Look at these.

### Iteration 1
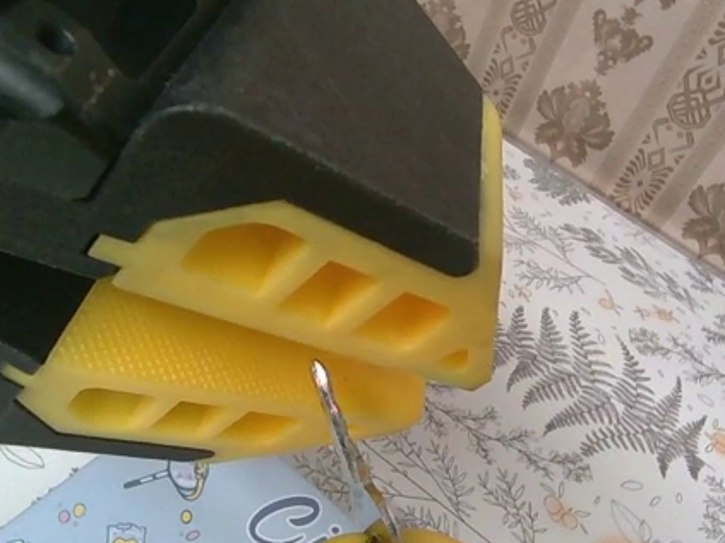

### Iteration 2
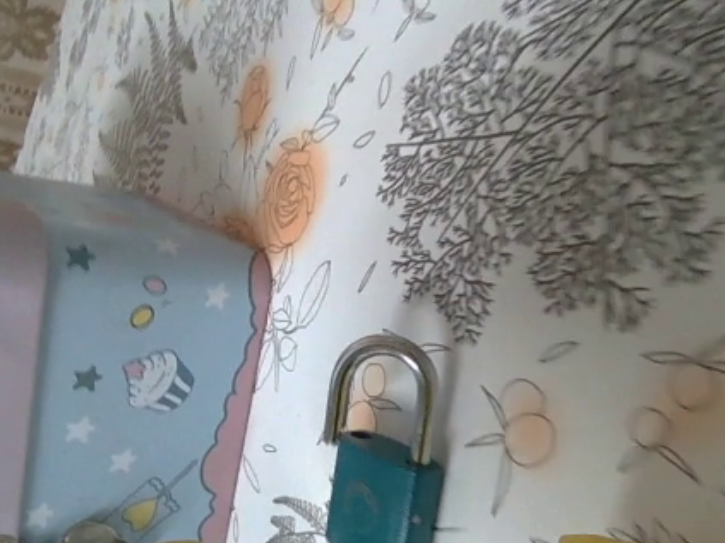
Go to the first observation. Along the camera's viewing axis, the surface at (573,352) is 393 millimeters out.
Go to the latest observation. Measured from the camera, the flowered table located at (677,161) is 96 millimeters away.
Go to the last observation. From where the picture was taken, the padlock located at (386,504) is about 128 millimeters away.
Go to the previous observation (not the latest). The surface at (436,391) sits 348 millimeters from the camera.
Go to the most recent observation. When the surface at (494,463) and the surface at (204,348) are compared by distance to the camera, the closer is the surface at (494,463).
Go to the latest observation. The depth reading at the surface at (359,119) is 161 millimeters.
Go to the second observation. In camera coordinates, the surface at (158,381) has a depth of 173 millimeters.
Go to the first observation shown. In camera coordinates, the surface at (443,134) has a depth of 79 millimeters.
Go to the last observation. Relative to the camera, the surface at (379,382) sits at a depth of 146 millimeters.
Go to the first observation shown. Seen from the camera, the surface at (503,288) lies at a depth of 418 millimeters.
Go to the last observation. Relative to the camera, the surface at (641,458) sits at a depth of 96 millimeters.
